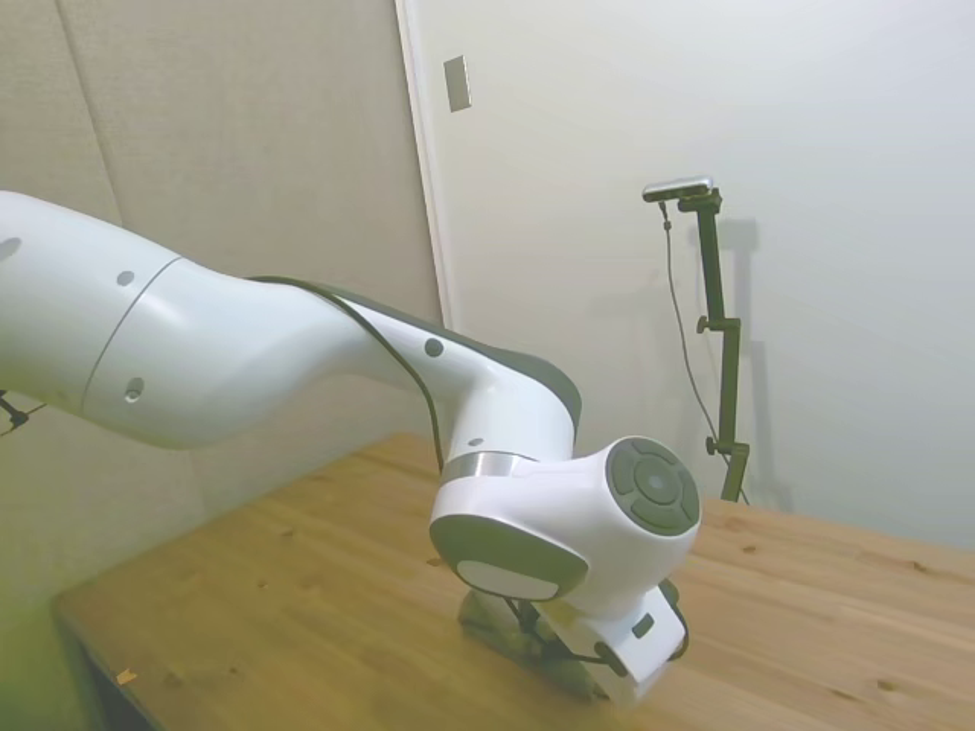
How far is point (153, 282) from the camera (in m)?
0.318
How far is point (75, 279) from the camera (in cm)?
30.1
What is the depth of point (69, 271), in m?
0.301
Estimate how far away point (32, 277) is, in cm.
29.4
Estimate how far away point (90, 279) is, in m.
0.304
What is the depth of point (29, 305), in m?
0.293
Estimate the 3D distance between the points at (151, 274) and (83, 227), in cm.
4.4
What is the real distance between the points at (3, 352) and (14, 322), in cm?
1.8
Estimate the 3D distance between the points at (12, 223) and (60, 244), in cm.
2.4
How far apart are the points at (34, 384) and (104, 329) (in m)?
0.051
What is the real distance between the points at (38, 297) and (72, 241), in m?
0.035
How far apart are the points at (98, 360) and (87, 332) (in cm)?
1.5
